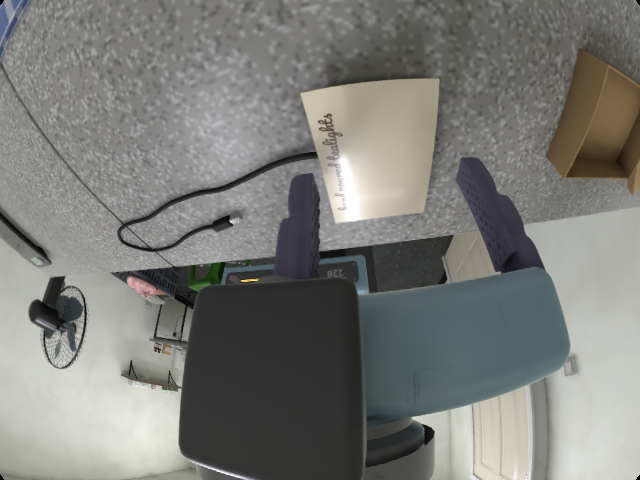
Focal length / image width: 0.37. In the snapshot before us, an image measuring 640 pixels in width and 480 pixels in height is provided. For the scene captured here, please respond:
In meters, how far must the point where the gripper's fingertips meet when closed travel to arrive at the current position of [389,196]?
0.05

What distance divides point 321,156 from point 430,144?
5.6 cm

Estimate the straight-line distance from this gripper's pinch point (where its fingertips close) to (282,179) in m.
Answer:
0.05

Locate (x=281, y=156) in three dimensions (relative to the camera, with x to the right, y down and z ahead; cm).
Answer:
(-2.3, -5.1, 13.8)

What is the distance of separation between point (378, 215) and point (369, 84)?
86 millimetres

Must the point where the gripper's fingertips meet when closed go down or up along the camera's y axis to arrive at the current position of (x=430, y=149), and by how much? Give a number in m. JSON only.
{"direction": "up", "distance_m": 0.019}

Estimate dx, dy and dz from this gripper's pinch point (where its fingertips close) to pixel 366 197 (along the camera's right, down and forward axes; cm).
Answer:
(2.9, 0.2, 2.3)

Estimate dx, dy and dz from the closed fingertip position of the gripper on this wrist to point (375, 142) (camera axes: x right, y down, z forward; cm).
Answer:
(2.8, -1.9, -0.9)

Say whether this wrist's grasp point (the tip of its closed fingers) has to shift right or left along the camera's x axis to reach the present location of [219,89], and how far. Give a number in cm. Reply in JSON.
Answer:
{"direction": "left", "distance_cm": 5.1}

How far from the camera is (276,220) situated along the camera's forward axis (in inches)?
7.41

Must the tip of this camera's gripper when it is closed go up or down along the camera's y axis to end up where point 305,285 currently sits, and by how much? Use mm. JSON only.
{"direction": "down", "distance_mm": 35}

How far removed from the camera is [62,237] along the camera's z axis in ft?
0.67

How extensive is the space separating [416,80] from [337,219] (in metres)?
0.10

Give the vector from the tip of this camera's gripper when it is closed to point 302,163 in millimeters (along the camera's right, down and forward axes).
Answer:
(-10, -20, 27)

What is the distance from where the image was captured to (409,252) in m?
1.98

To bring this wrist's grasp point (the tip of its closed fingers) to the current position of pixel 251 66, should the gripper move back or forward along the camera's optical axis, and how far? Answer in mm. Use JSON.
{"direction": "back", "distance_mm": 25}

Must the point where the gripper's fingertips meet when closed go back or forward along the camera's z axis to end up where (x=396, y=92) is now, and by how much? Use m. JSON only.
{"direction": "back", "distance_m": 0.031}

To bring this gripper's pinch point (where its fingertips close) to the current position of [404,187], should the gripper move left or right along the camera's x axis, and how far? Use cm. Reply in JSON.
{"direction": "right", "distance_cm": 5.0}

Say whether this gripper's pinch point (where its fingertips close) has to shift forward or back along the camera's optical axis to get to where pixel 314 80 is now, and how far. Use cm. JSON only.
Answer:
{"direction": "back", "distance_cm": 1.7}

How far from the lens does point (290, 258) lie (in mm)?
83
